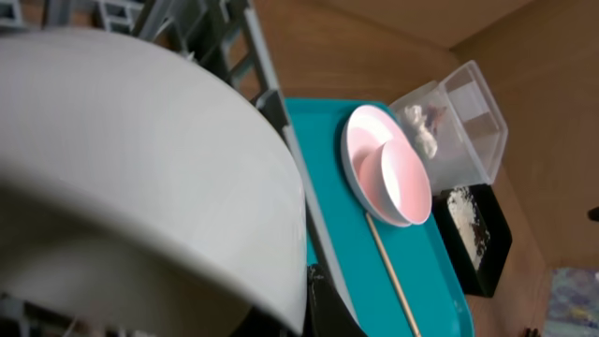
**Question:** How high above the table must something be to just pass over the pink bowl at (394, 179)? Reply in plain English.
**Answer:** It reaches 57 mm.

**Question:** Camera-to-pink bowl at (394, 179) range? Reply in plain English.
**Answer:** Depth: 438 mm.

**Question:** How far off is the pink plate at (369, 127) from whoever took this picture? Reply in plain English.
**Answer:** I'd say 460 mm.

